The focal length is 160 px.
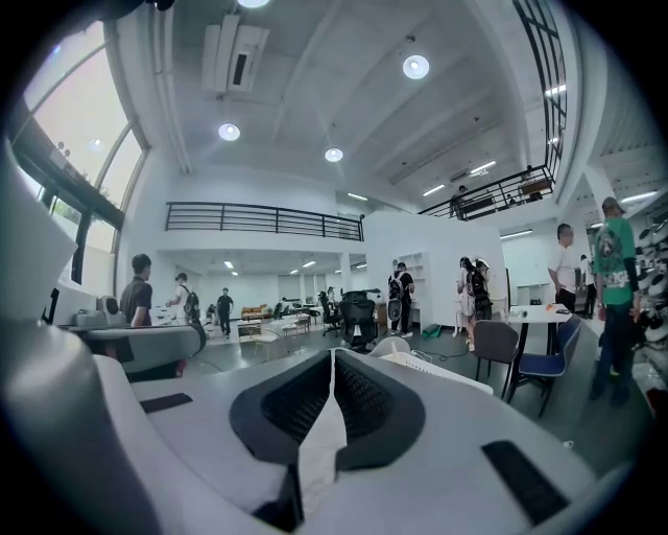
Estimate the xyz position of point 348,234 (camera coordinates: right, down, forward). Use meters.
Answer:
(0.454, -1.193, 5.118)

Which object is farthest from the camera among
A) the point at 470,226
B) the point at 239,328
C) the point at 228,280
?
the point at 228,280

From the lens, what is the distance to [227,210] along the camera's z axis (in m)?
3.40

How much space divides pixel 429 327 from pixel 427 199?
7.29 meters

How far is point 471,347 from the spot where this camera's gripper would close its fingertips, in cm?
310.2

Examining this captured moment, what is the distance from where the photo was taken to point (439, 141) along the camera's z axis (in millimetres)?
4022

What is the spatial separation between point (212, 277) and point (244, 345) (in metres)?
4.16

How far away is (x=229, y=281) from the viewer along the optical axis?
19.499 feet

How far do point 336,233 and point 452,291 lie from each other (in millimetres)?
3576

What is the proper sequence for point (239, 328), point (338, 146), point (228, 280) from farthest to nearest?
point (228, 280) > point (338, 146) > point (239, 328)

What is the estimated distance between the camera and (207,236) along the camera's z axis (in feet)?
10.00

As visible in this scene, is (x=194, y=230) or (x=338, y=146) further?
(x=338, y=146)

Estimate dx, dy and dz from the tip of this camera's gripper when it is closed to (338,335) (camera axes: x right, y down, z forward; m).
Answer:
(0.115, 1.586, 3.673)

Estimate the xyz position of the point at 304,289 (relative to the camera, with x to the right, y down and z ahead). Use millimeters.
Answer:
(-1380, 888, 7093)

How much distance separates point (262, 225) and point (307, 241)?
4.169 ft

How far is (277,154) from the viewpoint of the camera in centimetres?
413.1

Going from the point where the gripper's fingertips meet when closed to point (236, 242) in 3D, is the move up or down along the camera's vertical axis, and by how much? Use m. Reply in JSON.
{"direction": "up", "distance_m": 0.709}

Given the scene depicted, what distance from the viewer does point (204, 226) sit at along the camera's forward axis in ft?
10.35

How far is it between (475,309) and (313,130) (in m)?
5.72

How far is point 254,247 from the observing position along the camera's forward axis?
3.54 metres

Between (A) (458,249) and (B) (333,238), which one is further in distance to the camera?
(B) (333,238)

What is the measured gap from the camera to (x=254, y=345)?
3.14 meters

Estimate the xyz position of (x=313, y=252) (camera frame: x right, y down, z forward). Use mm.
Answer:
(-579, -509, 4341)

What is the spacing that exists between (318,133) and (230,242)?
4.04 metres

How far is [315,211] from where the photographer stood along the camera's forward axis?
4.70 meters

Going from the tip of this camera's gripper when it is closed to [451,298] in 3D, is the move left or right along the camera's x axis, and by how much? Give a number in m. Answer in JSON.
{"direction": "right", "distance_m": 2.583}

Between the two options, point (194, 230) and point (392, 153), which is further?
point (392, 153)
